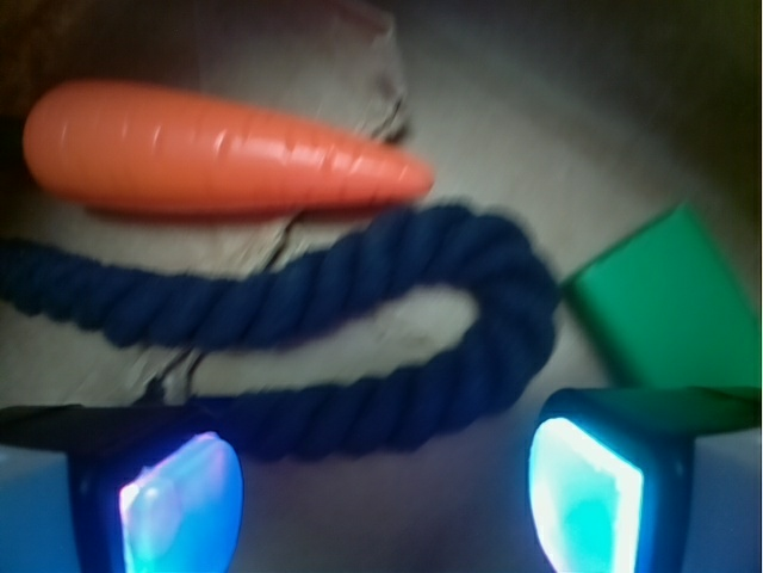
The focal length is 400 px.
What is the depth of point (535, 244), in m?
0.095
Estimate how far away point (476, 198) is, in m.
0.096
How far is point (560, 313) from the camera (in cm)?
9.3
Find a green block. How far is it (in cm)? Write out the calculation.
Pixel: (661, 303)
Edges: (611, 365), (738, 285)
Size in pixels = sqrt((738 - 611)^2 + (365 - 285)^2) = 150 px
True size ≈ 3.3 cm
Distance from the camera = focal length * true size / size in pixels = 400 * 3.3 / 150 = 8.8 cm
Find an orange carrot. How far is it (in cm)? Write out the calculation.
Pixel: (123, 146)
Edges: (224, 211), (232, 103)
Size in pixels = sqrt((232 - 224)^2 + (211 - 103)^2) = 108 px
True size ≈ 2.3 cm
Distance from the camera = focal length * true size / size in pixels = 400 * 2.3 / 108 = 8.5 cm
